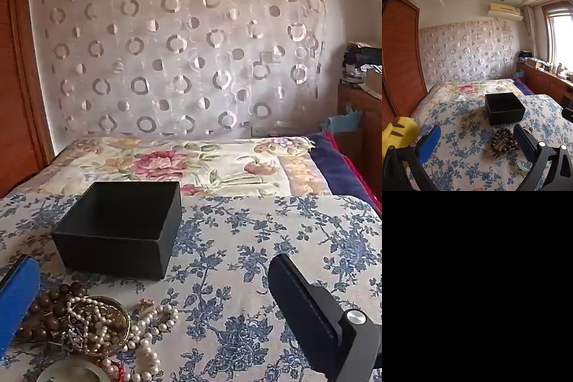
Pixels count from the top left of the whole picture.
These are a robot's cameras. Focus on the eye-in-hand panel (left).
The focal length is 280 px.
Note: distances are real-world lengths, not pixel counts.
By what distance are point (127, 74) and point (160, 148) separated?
96.1 cm

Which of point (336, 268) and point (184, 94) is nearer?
point (336, 268)

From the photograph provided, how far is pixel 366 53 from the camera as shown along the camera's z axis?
1.608 meters

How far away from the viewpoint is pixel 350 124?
1659 millimetres

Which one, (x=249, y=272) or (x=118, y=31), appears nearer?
(x=249, y=272)

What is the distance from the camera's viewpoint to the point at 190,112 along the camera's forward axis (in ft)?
7.145

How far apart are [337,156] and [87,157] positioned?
1.249 metres

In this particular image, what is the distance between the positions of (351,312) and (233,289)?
220 millimetres

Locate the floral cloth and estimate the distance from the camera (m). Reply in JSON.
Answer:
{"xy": [247, 282], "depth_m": 0.287}

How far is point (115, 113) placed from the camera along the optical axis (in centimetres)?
221.0

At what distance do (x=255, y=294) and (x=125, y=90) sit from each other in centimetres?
213.9

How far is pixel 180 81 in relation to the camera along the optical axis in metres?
2.066

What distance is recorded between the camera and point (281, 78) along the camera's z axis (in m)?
1.976

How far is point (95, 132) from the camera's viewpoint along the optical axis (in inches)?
90.22

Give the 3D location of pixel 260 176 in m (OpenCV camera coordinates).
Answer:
(0.289, -0.057, 1.134)

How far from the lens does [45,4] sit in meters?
1.746

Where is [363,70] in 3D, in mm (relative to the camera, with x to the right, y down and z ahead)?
(1313, -857, 1657)

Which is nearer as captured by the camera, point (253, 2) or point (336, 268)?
point (336, 268)
